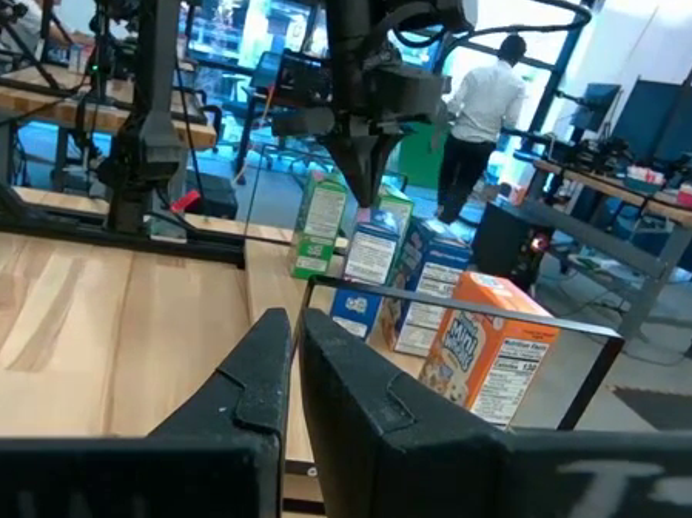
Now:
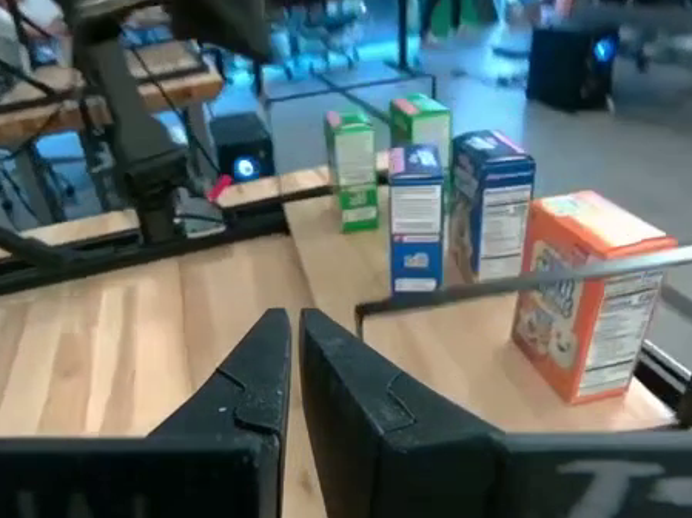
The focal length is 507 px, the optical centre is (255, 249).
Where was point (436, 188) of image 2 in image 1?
[392, 245]
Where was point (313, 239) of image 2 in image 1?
[265, 272]
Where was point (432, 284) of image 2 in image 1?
[363, 330]
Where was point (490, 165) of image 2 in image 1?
[436, 243]
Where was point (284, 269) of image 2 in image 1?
[229, 291]
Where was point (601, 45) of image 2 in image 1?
[537, 238]
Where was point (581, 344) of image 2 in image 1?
[470, 395]
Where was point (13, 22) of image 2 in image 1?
[41, 18]
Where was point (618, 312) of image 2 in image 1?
[505, 372]
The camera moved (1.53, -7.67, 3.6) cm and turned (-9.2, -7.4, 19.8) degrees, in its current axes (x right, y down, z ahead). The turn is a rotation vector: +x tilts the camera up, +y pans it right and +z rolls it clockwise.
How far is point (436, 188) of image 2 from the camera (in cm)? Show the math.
In image 1: (392, 245)
Lens distortion: small
Without the rotation = (392, 245) rotated by (9.2, 7.4, -19.8) degrees = (443, 101)
Shift in y = 101 - 188 = -87 px
Pixels from centre = 101 - 249 = -148 px
Depth = (focal length * move down - pixels from centre * move ahead) / shift = (507 * (-7.67) - (-148) * 3.6) / (-87) = (-3888.69 - (-532.8)) / (-87) = -3355.89 / (-87) = 38.6 cm
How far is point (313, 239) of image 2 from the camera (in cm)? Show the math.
In image 1: (265, 272)
Lens distortion: small
Without the rotation = (265, 272) rotated by (9.2, 7.4, -19.8) degrees = (323, 175)
Shift in y = 175 - 239 = -64 px
Pixels from centre = 175 - 249 = -74 px
Depth = (focal length * move down - pixels from centre * move ahead) / shift = (507 * (-7.67) - (-74) * 3.6) / (-64) = (-3888.69 - (-266.4)) / (-64) = -3622.29 / (-64) = 56.6 cm
